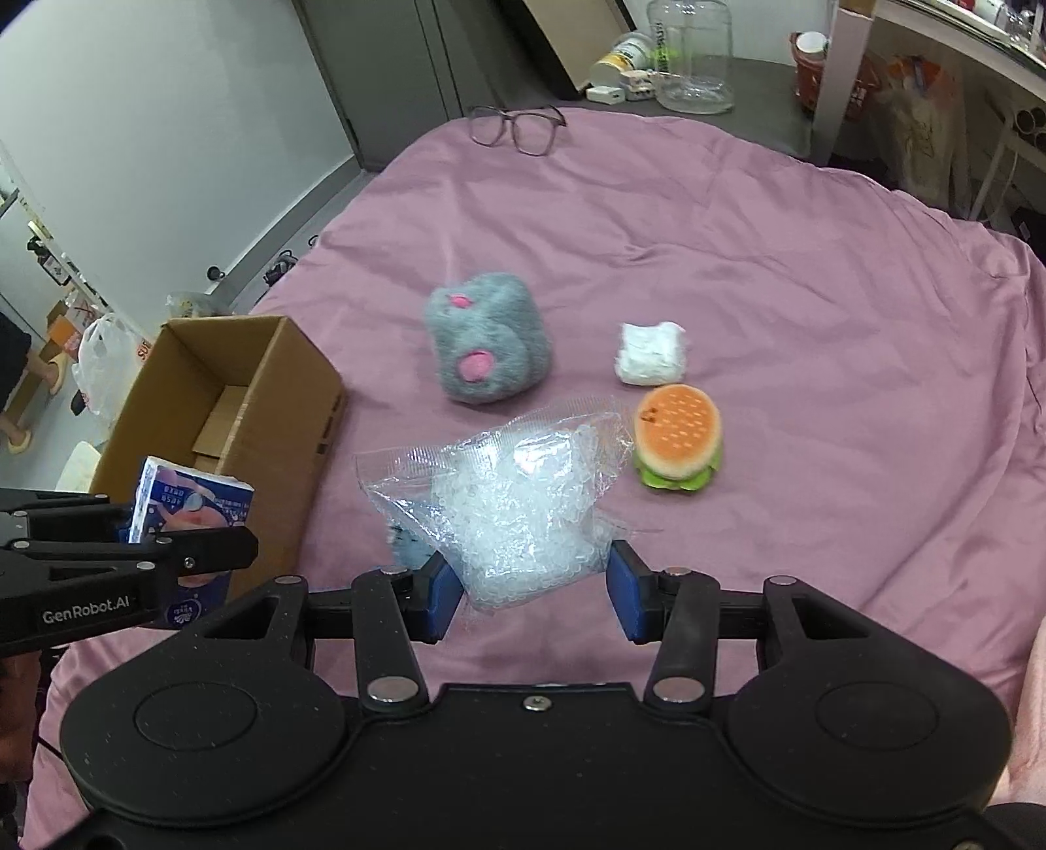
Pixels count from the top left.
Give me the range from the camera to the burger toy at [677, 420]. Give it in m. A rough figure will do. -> The camera is 0.26 m from the burger toy at [677, 420].
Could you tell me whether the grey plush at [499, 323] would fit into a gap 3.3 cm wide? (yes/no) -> no
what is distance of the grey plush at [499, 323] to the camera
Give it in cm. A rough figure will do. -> 28 cm, roughly.
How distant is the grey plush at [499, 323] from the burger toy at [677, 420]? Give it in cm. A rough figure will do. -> Around 12 cm.
